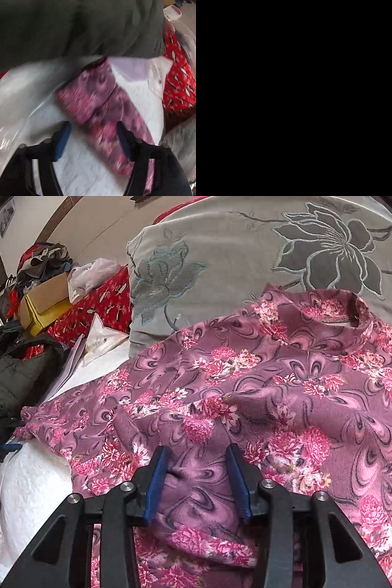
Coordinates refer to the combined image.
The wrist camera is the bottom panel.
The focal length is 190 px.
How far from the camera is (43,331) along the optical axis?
22.08 inches

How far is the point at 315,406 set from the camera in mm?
99

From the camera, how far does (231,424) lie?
4.56 inches

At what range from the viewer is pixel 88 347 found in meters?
0.49

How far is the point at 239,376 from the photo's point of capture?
15.8 centimetres

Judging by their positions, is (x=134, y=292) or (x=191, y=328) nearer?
(x=191, y=328)

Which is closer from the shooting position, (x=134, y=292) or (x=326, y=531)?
(x=326, y=531)

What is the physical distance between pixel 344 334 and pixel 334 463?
0.432ft

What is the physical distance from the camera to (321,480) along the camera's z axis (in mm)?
75

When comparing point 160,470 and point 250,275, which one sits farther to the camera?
point 250,275

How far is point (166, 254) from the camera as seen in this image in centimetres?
22.4

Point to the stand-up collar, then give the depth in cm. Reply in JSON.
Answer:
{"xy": [339, 316], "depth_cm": 14.4}

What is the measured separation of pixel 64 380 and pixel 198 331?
0.41 m

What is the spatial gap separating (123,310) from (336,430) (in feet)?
1.67

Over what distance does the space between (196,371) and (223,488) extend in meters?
0.12

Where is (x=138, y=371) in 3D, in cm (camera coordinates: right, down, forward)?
(-7.4, -2.7, 23.1)

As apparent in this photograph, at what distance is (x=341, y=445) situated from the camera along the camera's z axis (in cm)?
8.2

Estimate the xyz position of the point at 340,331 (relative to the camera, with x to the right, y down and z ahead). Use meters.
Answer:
(0.142, -0.062, 0.135)
